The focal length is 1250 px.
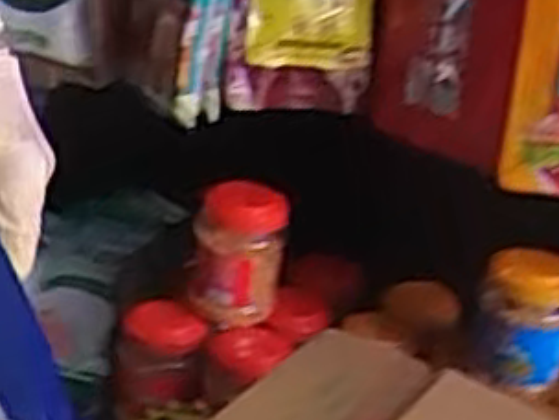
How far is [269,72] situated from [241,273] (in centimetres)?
21.9

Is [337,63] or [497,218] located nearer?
[337,63]

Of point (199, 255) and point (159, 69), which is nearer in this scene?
point (159, 69)

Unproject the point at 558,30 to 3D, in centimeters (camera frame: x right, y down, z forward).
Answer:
(24.6, -15.8, 111.6)

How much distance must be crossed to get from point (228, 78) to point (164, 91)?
0.210 ft

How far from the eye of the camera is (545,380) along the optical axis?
3.950ft

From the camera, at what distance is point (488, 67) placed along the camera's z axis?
114.8 cm

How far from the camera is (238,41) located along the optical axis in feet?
3.976

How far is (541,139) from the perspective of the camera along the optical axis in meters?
1.144

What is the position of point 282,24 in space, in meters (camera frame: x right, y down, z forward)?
(0.003, -0.180, 1.219)

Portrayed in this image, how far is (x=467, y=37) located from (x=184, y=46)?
26.5 cm

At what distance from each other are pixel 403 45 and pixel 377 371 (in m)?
0.329

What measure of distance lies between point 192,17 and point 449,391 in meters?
0.421

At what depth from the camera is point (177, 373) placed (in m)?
1.291

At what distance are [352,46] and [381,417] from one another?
0.407m

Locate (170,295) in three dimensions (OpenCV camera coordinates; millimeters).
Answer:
(-115, 90, 1316)

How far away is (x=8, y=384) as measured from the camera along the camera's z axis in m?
0.516

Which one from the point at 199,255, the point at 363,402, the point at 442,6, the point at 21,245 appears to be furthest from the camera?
the point at 199,255

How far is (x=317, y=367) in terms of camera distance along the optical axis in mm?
1106

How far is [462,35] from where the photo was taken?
3.833 feet

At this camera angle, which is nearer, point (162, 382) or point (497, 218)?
point (162, 382)

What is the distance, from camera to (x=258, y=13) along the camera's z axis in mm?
1212

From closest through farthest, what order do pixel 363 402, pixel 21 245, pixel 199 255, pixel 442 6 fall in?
pixel 21 245
pixel 363 402
pixel 442 6
pixel 199 255
